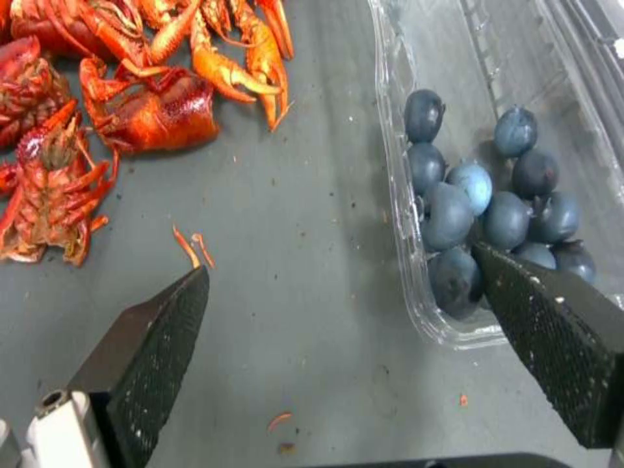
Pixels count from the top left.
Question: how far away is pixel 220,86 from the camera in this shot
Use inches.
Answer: About 6.0 in

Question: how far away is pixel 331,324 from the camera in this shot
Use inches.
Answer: About 5.4 in

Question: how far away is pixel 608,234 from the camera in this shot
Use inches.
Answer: About 6.2 in

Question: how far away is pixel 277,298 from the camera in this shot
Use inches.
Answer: About 5.5 in

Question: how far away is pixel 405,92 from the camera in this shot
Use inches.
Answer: About 7.1 in

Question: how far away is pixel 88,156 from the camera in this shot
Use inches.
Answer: About 5.5 in

